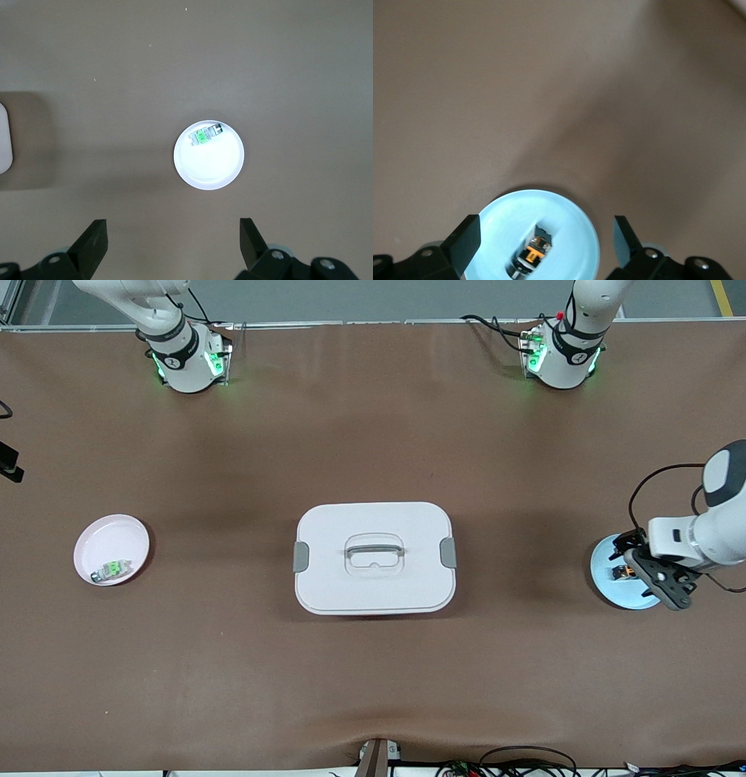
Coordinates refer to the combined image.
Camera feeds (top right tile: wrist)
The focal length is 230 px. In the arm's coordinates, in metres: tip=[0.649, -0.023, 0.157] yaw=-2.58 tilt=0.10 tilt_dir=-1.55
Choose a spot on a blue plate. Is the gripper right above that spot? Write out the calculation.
Blue plate: at (574, 233)
Where the gripper would land: (548, 185)
Gap right in the image ≈ 0.036 m
Gap up in the image ≈ -0.071 m
Image right, in the arm's axes = (cos(yaw), sin(yaw)) = (cos(-2.58), sin(-2.58)) = (-0.846, -0.533)
Image up, in the arm's axes = (-sin(yaw), cos(yaw)) = (0.533, -0.846)
Move = gap right × image right + gap up × image up = 0.036 × (-0.846, -0.533) + (-0.071) × (0.533, -0.846) = (-0.068, 0.041) m
Target = tip + move = (0.649, -0.023) + (-0.068, 0.041) = (0.581, 0.018) m
Length of the move = √((-0.068)² + 0.041²) = 0.079 m
Lined up (within 0.02 m)? 0.079 ≥ 0.02, so no
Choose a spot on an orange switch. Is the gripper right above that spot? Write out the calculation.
Orange switch: at (533, 251)
Where the gripper would land: (548, 185)
Gap right in the image ≈ -0.021 m
Gap up in the image ≈ -0.079 m
Image right, in the arm's axes = (cos(yaw), sin(yaw)) = (cos(-2.58), sin(-2.58)) = (-0.846, -0.533)
Image up, in the arm's axes = (-sin(yaw), cos(yaw)) = (0.533, -0.846)
Move = gap right × image right + gap up × image up = -0.021 × (-0.846, -0.533) + (-0.079) × (0.533, -0.846) = (-0.024, 0.078) m
Target = tip + move = (0.649, -0.023) + (-0.024, 0.078) = (0.625, 0.055) m
Length of the move = √((-0.024)² + 0.078²) = 0.082 m
Lined up (within 0.02 m)? 0.082 ≥ 0.02, so no
